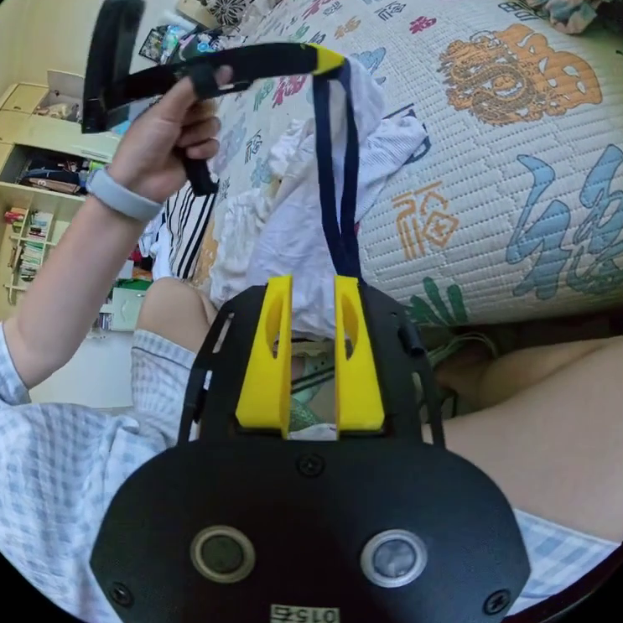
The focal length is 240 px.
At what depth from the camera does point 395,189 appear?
0.208m

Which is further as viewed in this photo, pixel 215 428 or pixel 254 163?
pixel 254 163

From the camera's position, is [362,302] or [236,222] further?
[236,222]

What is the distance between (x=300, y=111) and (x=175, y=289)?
0.460 metres

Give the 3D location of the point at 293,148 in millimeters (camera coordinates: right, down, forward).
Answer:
(-27, -239, 298)

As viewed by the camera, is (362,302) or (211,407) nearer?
(211,407)

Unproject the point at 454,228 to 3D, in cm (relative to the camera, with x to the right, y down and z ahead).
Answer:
(12.4, -6.9, 17.4)

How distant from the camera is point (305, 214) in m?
0.260

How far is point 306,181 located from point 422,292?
18.1 cm

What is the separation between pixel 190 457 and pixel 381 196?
0.251 m

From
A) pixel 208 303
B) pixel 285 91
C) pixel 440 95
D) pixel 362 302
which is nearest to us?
pixel 362 302

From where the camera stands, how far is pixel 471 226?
0.537 feet

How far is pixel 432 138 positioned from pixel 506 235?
0.120 metres

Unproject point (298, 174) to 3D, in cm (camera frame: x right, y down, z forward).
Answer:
(-1.7, -16.3, 25.3)

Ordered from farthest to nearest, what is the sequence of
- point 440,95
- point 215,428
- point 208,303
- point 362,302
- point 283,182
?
1. point 208,303
2. point 283,182
3. point 440,95
4. point 362,302
5. point 215,428

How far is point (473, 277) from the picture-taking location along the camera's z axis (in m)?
0.185

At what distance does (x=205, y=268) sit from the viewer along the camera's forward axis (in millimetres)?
543

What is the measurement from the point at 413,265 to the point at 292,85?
449mm

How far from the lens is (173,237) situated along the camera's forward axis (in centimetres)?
60.3

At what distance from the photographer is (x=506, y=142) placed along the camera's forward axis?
4.99 inches

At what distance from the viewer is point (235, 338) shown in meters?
0.086

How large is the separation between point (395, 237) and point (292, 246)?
125mm

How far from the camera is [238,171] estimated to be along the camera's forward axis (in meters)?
0.456
